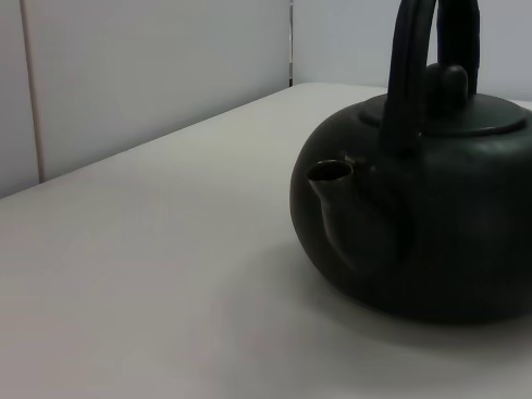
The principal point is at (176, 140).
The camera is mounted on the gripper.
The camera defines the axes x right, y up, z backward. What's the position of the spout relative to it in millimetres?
(73, -37, -261)

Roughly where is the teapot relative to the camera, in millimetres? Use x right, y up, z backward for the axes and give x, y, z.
(95, -16, -268)

